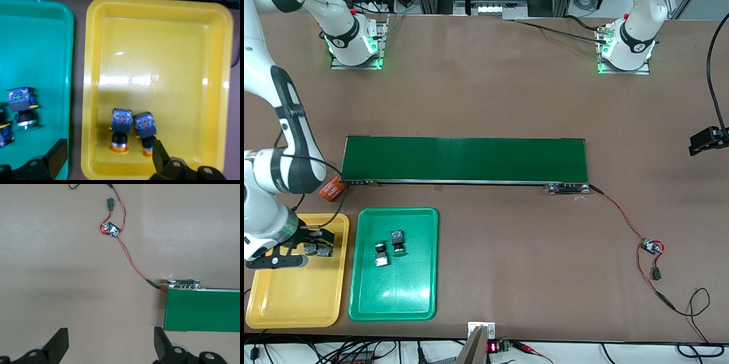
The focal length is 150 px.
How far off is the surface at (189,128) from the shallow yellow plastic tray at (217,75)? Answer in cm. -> 11.7
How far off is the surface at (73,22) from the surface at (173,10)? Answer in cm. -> 17.9
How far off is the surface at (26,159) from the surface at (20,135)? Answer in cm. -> 4.9
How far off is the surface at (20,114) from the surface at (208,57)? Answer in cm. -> 37.0
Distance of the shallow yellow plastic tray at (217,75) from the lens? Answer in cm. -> 27.4
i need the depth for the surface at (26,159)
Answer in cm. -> 27.7
